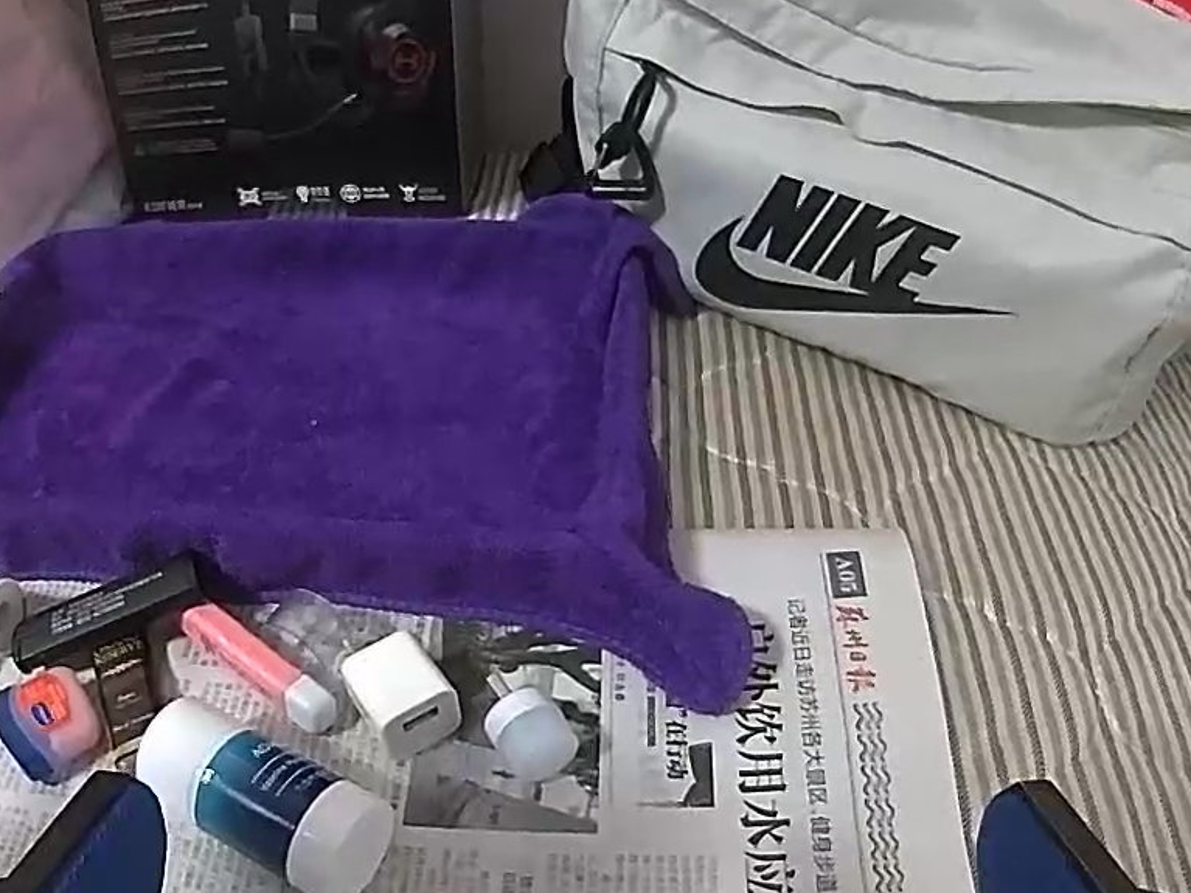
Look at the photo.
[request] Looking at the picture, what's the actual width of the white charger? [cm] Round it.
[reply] around 3 cm
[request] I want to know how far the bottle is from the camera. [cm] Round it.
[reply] around 25 cm
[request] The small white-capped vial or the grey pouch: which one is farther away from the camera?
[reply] the grey pouch
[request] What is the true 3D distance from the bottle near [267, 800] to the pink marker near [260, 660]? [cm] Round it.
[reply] around 7 cm
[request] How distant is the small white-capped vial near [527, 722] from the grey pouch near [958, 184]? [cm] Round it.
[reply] around 27 cm
